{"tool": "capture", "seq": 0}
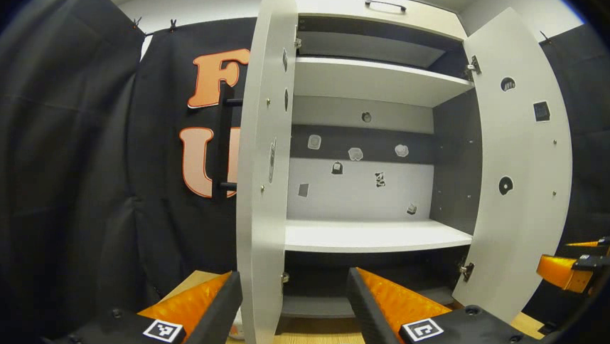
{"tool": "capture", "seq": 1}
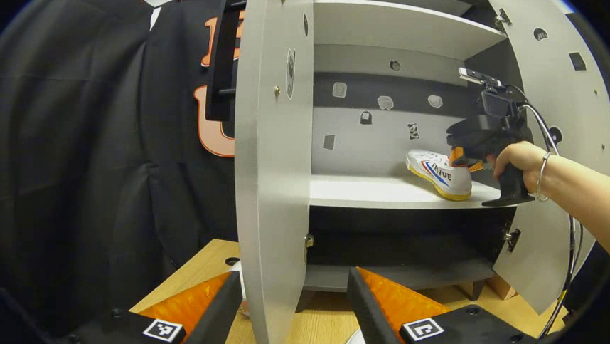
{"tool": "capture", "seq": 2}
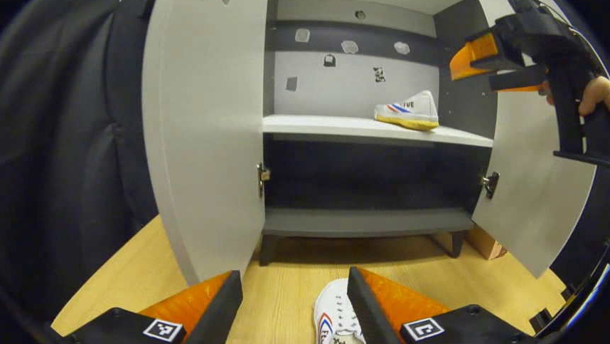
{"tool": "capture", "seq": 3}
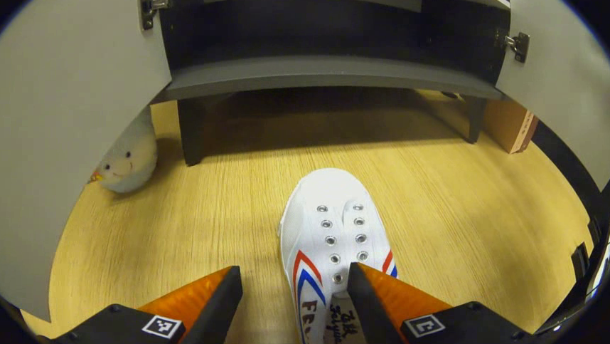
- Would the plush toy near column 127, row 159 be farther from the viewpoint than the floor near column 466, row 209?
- no
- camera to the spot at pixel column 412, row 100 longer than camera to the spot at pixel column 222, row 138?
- yes
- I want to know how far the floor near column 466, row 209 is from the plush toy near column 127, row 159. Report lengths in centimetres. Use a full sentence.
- A string stretched from the floor near column 466, row 209 to the plush toy near column 127, row 159 would measure 40.9 cm.
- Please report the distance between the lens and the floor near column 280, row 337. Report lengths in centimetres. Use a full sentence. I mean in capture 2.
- The floor near column 280, row 337 has a depth from the camera of 27.4 cm.
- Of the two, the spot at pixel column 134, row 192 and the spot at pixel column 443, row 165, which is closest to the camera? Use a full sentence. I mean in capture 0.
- Depth-wise, of the spot at pixel column 134, row 192 and the spot at pixel column 443, row 165, the nearer is the spot at pixel column 443, row 165.
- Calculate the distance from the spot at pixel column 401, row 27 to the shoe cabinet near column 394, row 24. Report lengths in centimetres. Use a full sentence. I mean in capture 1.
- Measured point to point, the spot at pixel column 401, row 27 and the shoe cabinet near column 394, row 24 are 2.3 cm apart.
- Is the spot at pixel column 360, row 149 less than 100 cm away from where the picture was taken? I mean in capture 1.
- yes
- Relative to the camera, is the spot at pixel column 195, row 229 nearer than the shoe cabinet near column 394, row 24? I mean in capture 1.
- no
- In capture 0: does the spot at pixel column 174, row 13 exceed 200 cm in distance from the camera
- no
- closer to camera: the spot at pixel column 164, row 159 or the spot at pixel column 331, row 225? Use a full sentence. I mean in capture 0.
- Out of the spot at pixel column 164, row 159 and the spot at pixel column 331, row 225, closest to the camera is the spot at pixel column 331, row 225.
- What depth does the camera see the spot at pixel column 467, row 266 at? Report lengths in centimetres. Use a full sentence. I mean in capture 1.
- Looking through the camera, the spot at pixel column 467, row 266 is about 40.5 cm away.
